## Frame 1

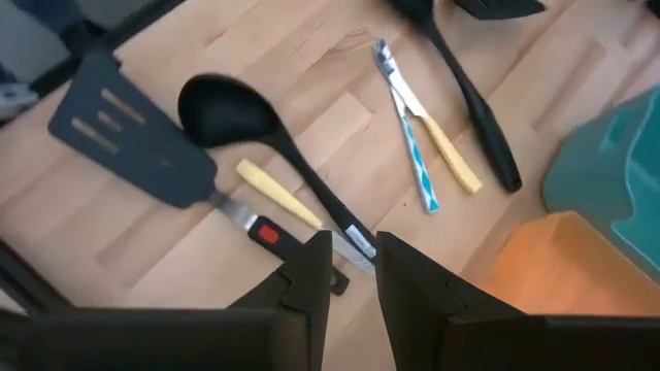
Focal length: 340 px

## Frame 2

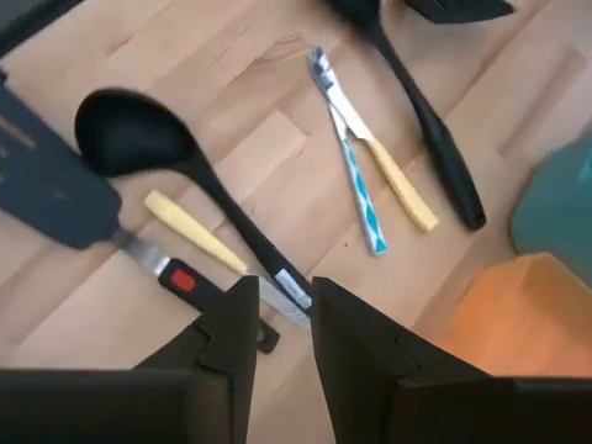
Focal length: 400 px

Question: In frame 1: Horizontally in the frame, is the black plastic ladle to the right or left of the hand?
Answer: left

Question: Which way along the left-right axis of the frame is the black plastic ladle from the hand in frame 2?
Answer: left

